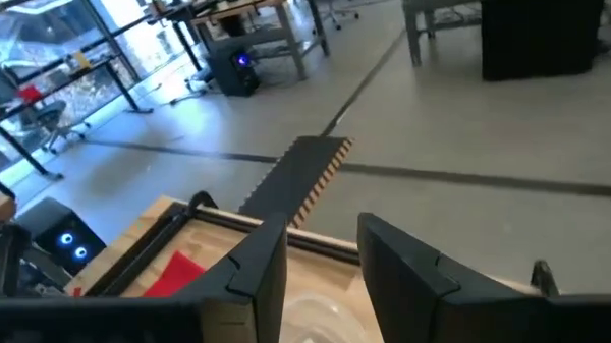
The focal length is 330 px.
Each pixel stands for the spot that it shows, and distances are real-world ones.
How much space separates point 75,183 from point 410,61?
12.719 feet

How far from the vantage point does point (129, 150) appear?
3924mm

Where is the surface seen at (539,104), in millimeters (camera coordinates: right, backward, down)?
(1544, -2202, -444)

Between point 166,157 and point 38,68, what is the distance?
2550mm

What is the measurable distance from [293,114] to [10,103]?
3.557 metres

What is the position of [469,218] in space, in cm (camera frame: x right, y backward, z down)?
(83.6, -169.6, 23.8)

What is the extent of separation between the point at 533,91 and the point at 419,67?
1.069 m

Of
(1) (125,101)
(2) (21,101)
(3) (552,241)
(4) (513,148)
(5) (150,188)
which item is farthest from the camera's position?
(1) (125,101)

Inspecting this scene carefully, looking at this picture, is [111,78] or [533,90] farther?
[111,78]

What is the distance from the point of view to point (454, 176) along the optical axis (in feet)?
6.400

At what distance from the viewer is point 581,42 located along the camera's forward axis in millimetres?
2184

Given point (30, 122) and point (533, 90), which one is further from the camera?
point (30, 122)

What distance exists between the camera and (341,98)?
3.203 m

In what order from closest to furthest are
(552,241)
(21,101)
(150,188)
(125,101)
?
(552,241) → (150,188) → (21,101) → (125,101)

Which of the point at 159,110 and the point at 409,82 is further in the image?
the point at 159,110

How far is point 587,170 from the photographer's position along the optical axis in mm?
1695

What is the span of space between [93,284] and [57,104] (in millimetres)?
4976

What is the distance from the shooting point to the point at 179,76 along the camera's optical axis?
5386 mm

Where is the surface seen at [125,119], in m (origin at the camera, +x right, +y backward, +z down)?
(-2.746, -4.991, -0.793)

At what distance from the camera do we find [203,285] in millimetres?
60

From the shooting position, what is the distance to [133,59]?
4.919 metres

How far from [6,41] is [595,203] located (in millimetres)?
5900

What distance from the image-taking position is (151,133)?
4.152 meters
